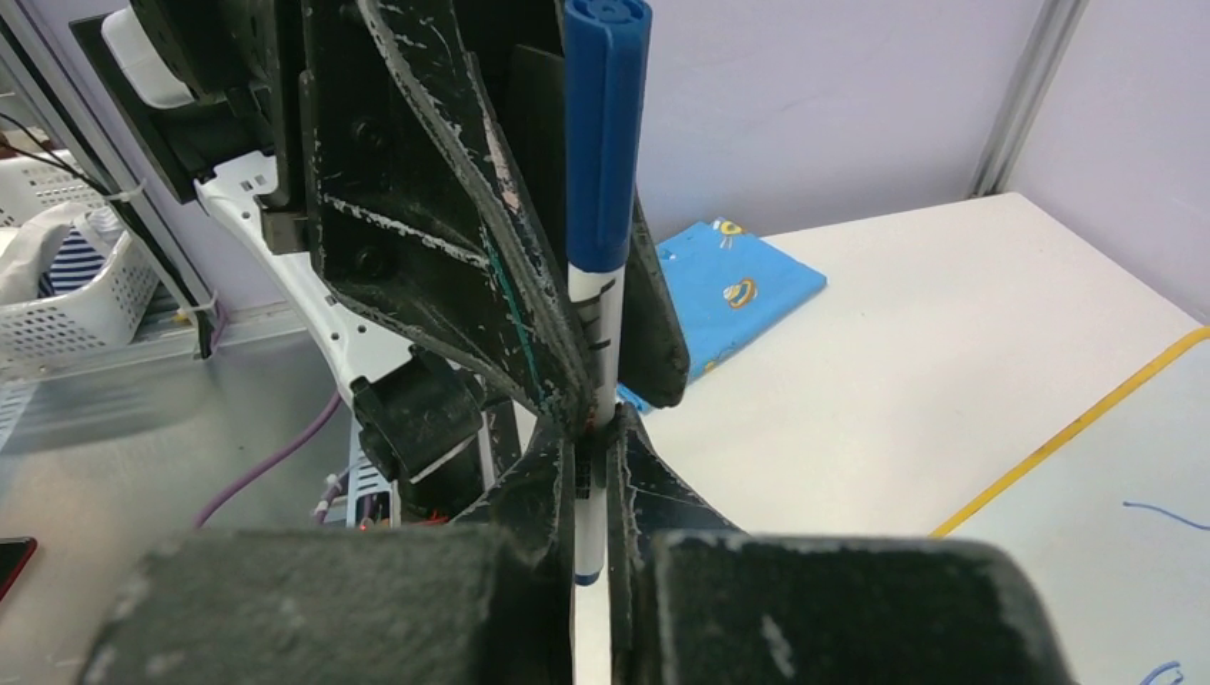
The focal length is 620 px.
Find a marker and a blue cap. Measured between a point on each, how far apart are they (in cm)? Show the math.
Marker: pixel (598, 174), depth: about 9.4 cm
Blue cap: pixel (615, 86), depth: about 8.5 cm
Gap across the image: about 1.0 cm
Depth gap = 9.4 - 8.5 = 0.9 cm
Distance = sqrt(gap across the image^2 + depth gap^2) = sqrt(1.0^2 + 0.9^2) = 1.3 cm
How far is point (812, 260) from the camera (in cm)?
72.9
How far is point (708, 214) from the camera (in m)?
0.800
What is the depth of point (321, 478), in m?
0.554
